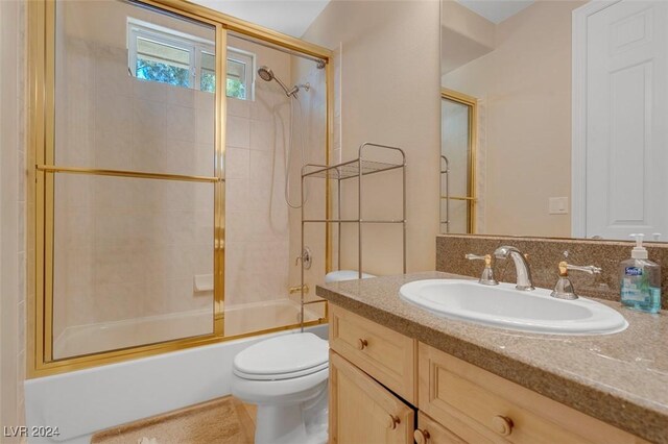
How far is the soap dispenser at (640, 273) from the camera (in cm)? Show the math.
Opposite edges: (640, 233), (640, 311)
Physical size ~ 17.2 cm
Apparent size = 311 - 233 = 78 px
Focal length ~ 310 px
Distance = focal length * physical size / apparent size = 310 * 17.2 / 78 = 68.4 cm
